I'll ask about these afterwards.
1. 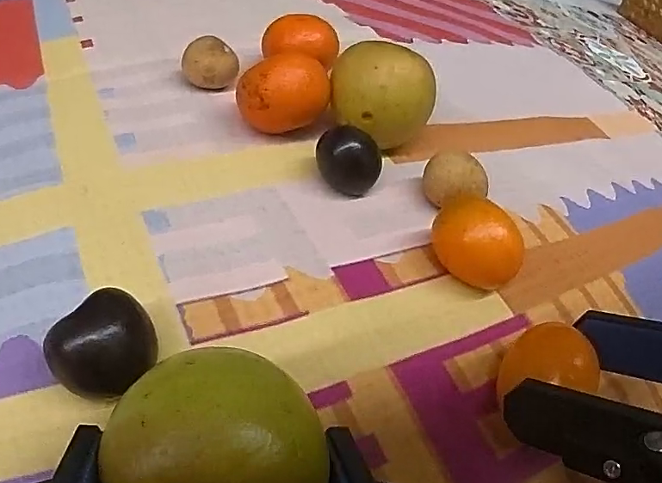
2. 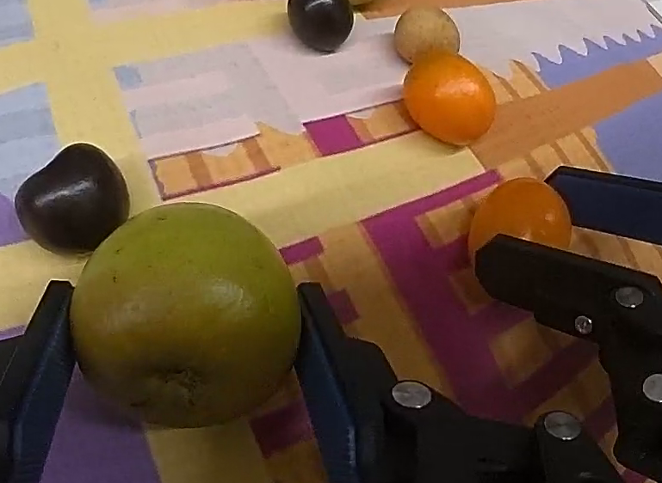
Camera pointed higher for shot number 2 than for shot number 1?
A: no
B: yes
A
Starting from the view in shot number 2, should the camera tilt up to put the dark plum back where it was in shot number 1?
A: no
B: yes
B
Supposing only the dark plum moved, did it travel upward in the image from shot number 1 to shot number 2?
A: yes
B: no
A
